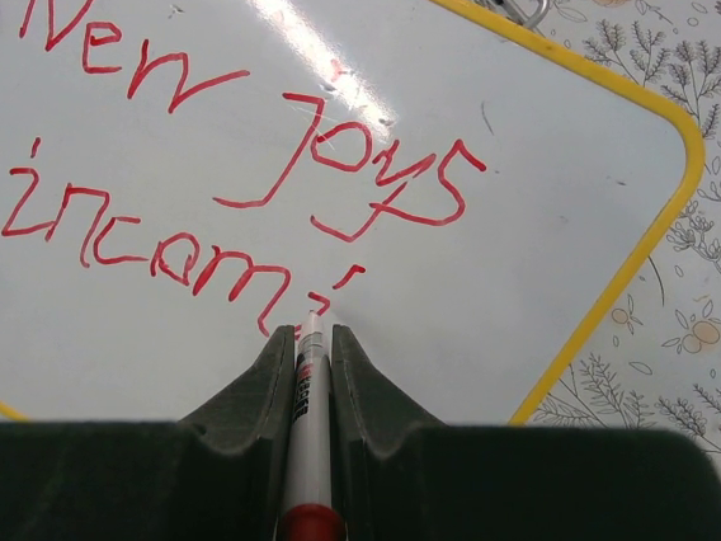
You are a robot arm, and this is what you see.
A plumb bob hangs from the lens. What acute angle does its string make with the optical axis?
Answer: 18°
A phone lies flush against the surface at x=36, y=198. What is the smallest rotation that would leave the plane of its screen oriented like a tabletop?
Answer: 27°
